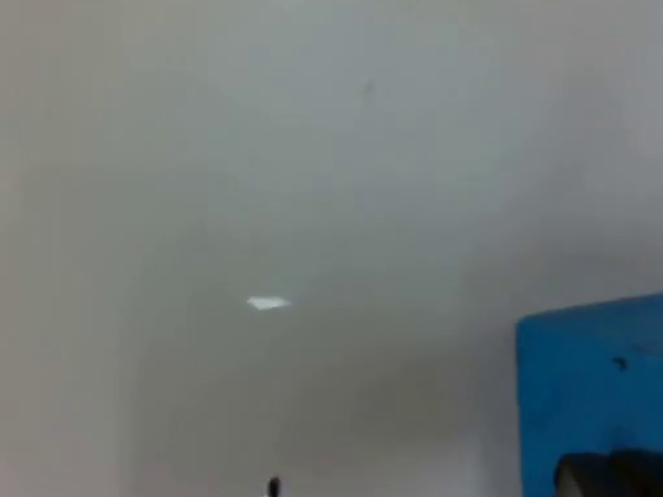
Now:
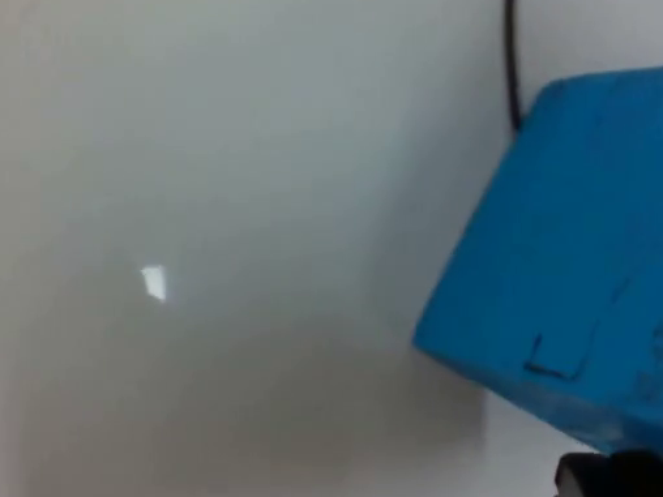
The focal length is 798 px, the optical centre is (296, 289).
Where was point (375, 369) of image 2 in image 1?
out of view
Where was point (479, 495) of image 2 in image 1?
out of view
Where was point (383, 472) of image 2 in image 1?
out of view
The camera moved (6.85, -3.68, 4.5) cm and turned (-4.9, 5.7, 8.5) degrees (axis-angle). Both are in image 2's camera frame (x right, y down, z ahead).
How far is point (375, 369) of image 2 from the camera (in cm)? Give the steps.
In image 1: out of view, so can't triangulate
Estimated depth ~ 14.0 cm
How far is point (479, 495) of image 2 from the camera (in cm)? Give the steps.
In image 1: out of view, so can't triangulate
Estimated depth ~ 15.4 cm
